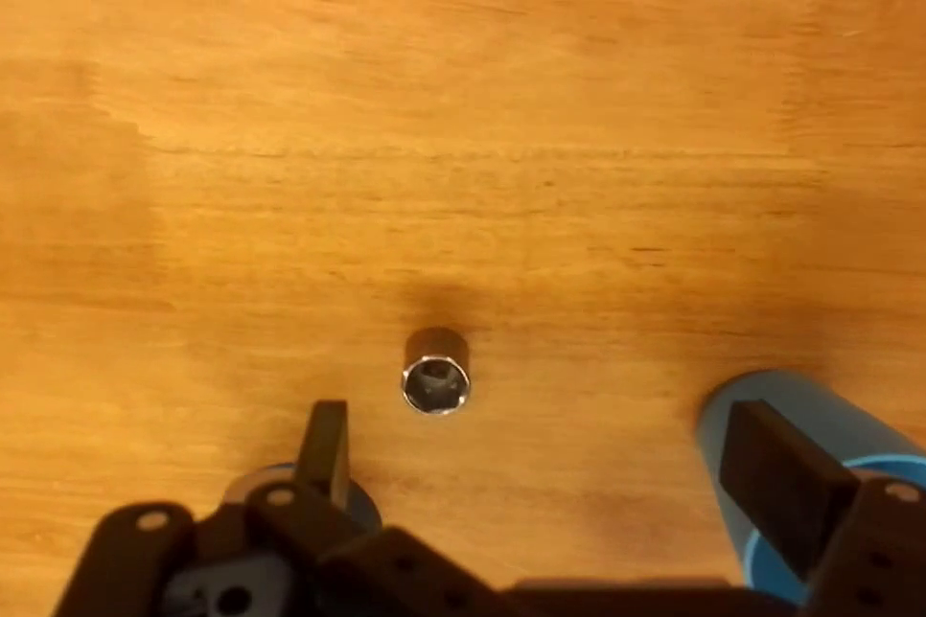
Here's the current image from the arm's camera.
the small shiny socket-like cylinder at <435, 371> z-depth (cm): 27.1
the small shiny socket-like cylinder at <435, 371> width (real) (cm): 2.5
true length of the small shiny socket-like cylinder at <435, 371> (cm): 3.6
